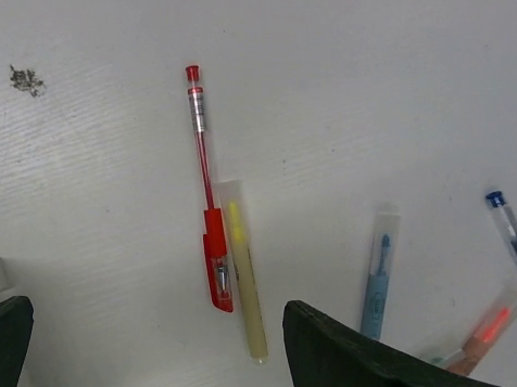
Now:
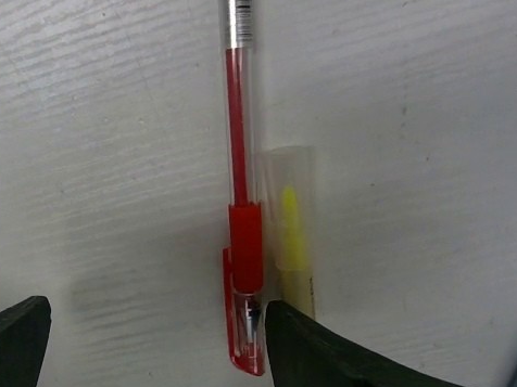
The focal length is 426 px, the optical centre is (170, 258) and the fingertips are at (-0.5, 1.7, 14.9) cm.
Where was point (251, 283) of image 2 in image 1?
[219, 251]
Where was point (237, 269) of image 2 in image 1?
[211, 245]
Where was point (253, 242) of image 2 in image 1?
[218, 229]
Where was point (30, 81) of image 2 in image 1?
[94, 151]
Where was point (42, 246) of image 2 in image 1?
[93, 245]
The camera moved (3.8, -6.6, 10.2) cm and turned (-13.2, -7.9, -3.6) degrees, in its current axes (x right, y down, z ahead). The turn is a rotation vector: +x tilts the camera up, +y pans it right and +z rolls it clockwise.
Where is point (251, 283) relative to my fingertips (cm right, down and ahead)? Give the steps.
Match in image 1: (219, 251)
Lens distortion: small
Without the rotation = (219, 251) rotated by (13.2, 7.9, 3.6) degrees = (286, 154)
Disparity in y = 154 - 283 = -129 px
Pixels from centre = 154 - 258 = -104 px
Depth = (focal length * move down - pixels from centre * move ahead) / disparity = (426 * (-6.6) - (-104) * 10.2) / (-129) = (-2811.6 - (-1060.8)) / (-129) = -1750.8 / (-129) = 13.6 cm
Right of the camera = (x - centre x) * depth / focal length = (251 - 170) * 13.6 / 426 = 2.6 cm
Down from the camera = (y - centre y) * depth / focal length = (283 - 258) * 13.6 / 426 = 0.8 cm
From the fingertips = (right, down, depth) - fingertips = (2.6, 0.8, 13.6) - (-0.5, 1.7, 14.9) = (3.1, -0.9, -1.3) cm
If I closed now, would that point be between the fingertips? maybe
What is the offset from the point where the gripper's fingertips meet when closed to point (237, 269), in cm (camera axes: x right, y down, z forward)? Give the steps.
Match in image 1: (211, 245)
Lens distortion: small
Without the rotation = (211, 245) rotated by (13.2, 7.9, 3.6) degrees = (278, 147)
Disparity in y = 147 - 269 = -122 px
Pixels from centre = 147 - 258 = -111 px
Depth = (focal length * move down - pixels from centre * move ahead) / disparity = (426 * (-6.6) - (-111) * 10.2) / (-122) = (-2811.6 - (-1132.2)) / (-122) = -1679.4 / (-122) = 13.8 cm
Right of the camera = (x - centre x) * depth / focal length = (237 - 170) * 13.8 / 426 = 2.2 cm
Down from the camera = (y - centre y) * depth / focal length = (269 - 258) * 13.8 / 426 = 0.4 cm
From the fingertips = (right, down, depth) - fingertips = (2.2, 0.4, 13.8) - (-0.5, 1.7, 14.9) = (2.7, -1.3, -1.1) cm
If I closed now, would that point be between the fingertips? maybe
